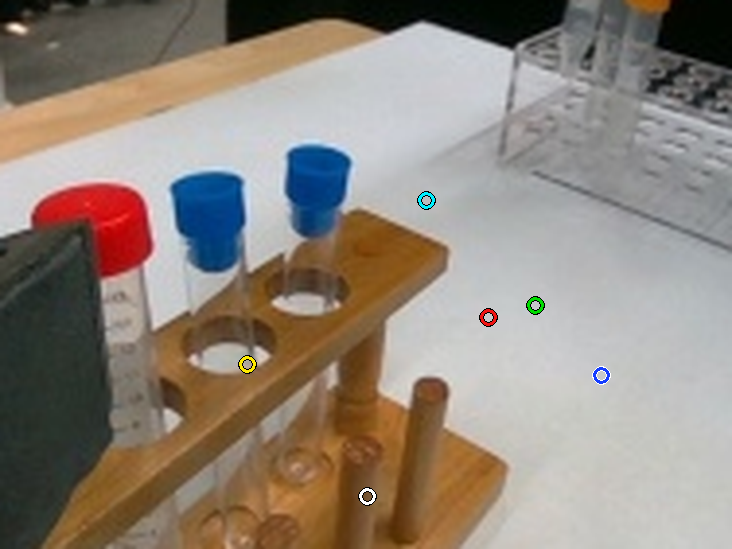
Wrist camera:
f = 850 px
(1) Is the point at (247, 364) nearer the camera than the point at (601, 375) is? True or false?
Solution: True
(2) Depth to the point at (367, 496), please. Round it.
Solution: 0.21 meters
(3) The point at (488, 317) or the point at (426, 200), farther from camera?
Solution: The point at (426, 200)
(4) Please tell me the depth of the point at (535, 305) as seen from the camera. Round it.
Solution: 0.38 meters
